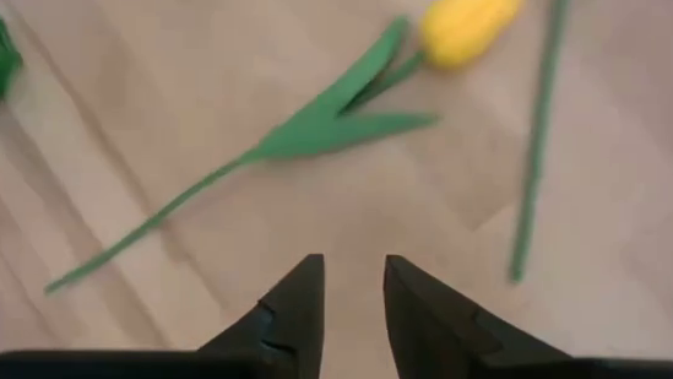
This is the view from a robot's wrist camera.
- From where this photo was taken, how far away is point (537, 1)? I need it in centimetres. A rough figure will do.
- 21 cm
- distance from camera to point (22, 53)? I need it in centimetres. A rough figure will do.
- 27 cm
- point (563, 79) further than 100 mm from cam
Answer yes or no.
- yes
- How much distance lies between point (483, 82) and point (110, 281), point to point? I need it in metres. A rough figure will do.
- 0.26 m
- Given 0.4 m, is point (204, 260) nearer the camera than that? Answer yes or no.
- yes
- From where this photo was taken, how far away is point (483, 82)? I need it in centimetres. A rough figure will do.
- 22 cm
